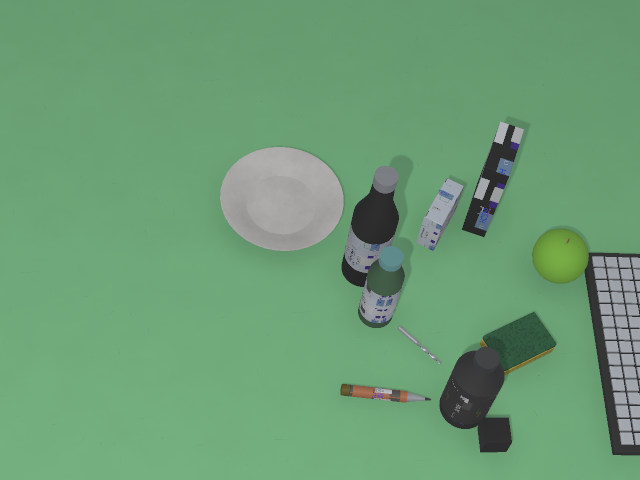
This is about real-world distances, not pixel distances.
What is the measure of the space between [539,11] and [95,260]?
0.84 meters

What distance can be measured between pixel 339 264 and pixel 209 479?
359 mm

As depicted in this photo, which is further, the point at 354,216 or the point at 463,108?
the point at 463,108

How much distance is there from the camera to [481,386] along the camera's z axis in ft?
4.90

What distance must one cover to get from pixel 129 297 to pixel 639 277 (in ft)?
2.33

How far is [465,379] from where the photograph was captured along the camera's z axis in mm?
1498

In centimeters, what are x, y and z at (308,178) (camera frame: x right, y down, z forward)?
(-1.7, -8.9, 175.7)

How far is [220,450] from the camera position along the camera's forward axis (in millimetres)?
1540

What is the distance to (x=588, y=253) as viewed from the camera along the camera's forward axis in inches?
66.41

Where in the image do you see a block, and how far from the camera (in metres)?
(494,435), 1.550 metres

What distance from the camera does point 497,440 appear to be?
1547mm

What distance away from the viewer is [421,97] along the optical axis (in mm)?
1864

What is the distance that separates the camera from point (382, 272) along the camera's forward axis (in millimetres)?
1545

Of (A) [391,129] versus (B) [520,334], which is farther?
(A) [391,129]

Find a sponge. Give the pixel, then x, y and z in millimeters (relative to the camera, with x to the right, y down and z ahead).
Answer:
(520, 342), at (269, 138, 1634)

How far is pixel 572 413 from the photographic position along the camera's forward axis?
1.61 m

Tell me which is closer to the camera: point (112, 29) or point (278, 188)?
point (278, 188)

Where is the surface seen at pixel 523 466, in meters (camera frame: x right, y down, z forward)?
(0.262, 0.292, 1.569)

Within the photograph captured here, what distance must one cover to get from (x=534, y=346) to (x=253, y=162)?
475 mm
